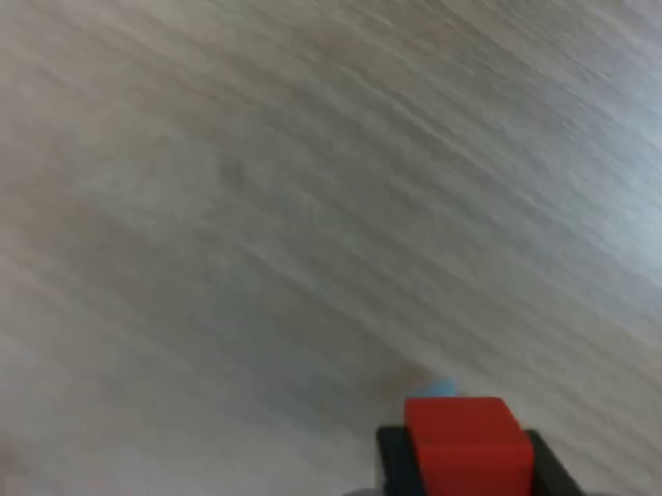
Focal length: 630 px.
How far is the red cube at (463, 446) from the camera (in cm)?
13.5
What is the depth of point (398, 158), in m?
0.168
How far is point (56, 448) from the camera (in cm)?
18.9
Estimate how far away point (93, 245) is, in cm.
17.3
